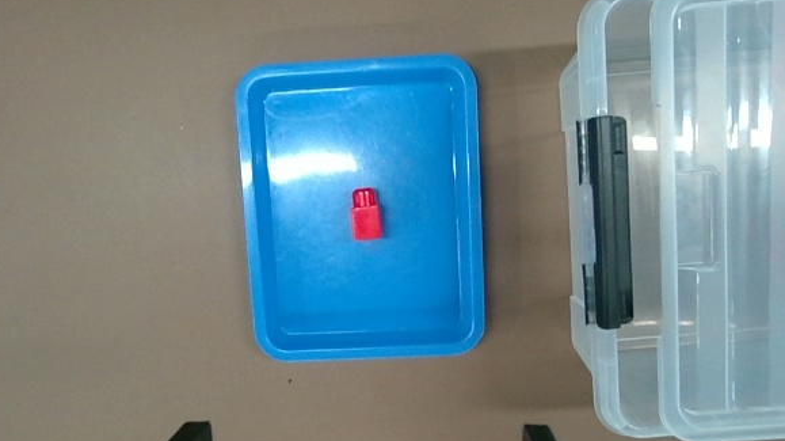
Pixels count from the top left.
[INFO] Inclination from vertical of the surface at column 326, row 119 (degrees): 89
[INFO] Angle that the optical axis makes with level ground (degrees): 86
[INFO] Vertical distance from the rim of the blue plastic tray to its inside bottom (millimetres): 28
